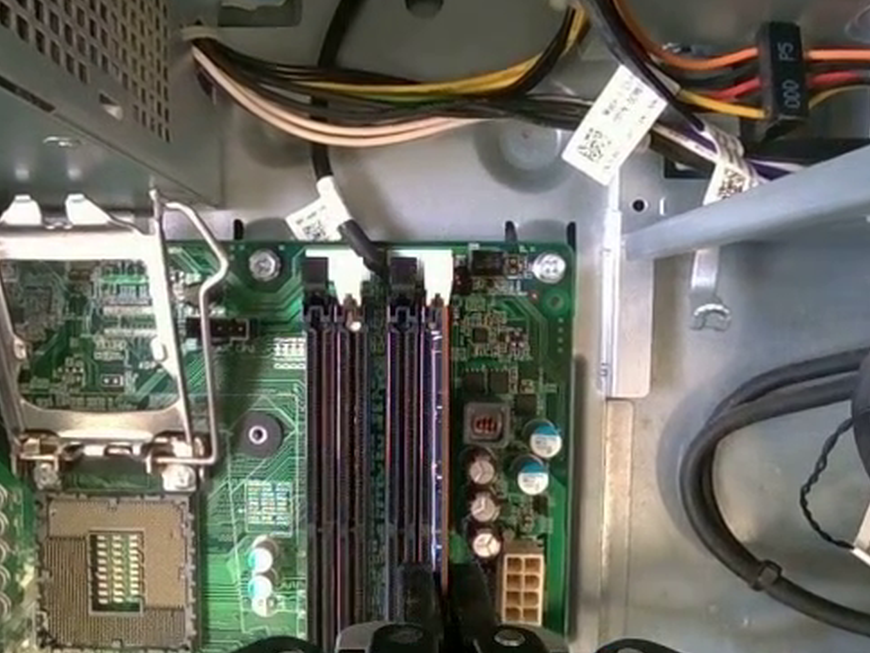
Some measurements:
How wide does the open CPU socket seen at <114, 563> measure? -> I'd say 0.040 m.
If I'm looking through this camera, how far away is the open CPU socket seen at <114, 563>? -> 0.187 m from the camera.
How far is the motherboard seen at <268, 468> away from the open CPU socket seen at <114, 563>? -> I get 0.049 m.
